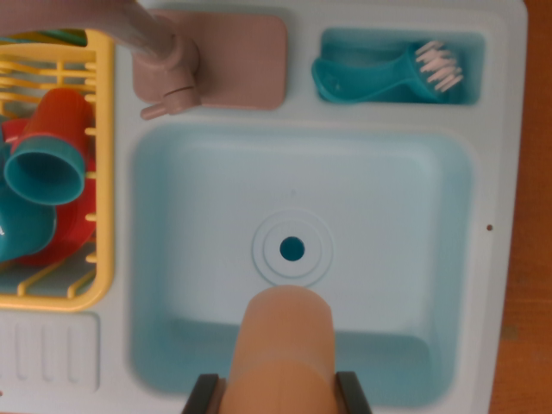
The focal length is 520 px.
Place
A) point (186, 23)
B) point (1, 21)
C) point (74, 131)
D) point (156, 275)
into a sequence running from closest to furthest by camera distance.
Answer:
1. point (1, 21)
2. point (186, 23)
3. point (74, 131)
4. point (156, 275)

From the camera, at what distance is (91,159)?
31.2cm

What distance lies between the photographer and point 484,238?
31.0 cm

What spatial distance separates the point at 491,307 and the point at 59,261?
11.02 inches

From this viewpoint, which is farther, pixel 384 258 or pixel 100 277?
pixel 384 258

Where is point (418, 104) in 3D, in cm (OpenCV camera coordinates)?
(8.0, -6.2, 30.4)

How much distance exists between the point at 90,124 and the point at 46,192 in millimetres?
49

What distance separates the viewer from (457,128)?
11.99 inches

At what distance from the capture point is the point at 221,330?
1.264 feet

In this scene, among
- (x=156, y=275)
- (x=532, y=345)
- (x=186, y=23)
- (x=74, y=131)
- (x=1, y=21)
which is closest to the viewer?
(x=1, y=21)

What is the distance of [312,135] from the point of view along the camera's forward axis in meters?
0.351

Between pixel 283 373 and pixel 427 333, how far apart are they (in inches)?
10.62

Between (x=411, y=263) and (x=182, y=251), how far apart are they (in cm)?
16.4

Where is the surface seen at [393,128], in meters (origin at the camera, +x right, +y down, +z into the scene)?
(0.067, -0.049, 0.308)

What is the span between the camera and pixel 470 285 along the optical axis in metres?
0.315

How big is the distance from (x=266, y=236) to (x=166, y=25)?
0.580 feet

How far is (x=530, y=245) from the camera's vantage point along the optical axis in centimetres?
40.5

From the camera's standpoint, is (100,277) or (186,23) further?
(100,277)

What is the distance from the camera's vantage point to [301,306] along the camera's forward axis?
16.5cm

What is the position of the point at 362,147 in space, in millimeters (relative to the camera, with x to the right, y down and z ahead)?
(57, -45, 364)

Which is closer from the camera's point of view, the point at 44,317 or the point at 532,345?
the point at 44,317

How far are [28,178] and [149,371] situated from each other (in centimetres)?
14.0

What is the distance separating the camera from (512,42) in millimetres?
298
